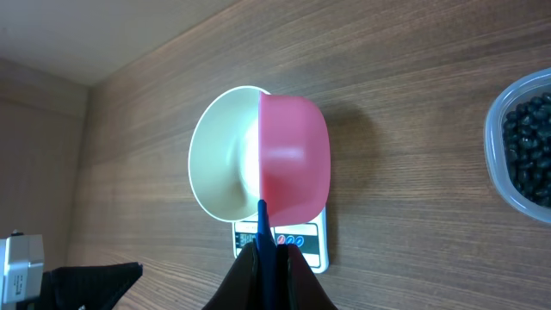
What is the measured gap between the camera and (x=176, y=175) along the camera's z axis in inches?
22.38

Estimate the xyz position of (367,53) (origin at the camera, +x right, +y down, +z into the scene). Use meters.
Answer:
(0.125, -0.133, 0.367)

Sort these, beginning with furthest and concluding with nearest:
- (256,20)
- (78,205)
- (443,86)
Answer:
(78,205)
(256,20)
(443,86)

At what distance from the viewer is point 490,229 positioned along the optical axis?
0.267 metres

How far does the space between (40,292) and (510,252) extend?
43.3 cm

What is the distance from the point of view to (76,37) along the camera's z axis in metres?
0.659

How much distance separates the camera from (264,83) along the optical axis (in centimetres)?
46.5

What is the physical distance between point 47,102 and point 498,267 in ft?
3.530

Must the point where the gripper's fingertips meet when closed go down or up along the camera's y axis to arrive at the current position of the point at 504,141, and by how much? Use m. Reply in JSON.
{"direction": "up", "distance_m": 0.046}

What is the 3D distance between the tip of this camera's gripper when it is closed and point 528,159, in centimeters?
24.2

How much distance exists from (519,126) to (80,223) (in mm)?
979

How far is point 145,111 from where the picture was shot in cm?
67.9

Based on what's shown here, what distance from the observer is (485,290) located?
262 millimetres

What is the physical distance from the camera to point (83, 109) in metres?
0.894

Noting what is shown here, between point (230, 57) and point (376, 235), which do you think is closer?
point (376, 235)

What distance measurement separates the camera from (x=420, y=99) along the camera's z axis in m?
0.321

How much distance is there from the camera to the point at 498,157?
215 mm

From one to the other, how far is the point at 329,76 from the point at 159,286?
0.502 m

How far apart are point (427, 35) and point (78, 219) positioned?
3.122 ft

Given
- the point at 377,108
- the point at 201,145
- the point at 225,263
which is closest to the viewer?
the point at 377,108

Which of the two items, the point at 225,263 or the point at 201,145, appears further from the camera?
the point at 225,263

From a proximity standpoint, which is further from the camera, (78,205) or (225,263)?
(78,205)

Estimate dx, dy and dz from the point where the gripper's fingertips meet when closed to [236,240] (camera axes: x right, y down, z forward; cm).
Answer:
(-5.5, 9.6, 33.0)

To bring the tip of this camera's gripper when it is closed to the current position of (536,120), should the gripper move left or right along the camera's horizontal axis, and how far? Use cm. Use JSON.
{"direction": "right", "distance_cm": 21.2}

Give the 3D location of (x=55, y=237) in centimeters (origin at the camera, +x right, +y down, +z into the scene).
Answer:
(-63.4, 24.2, 80.7)

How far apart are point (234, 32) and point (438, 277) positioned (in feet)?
1.640

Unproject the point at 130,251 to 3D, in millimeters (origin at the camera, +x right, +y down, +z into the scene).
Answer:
(-321, 218, 626)
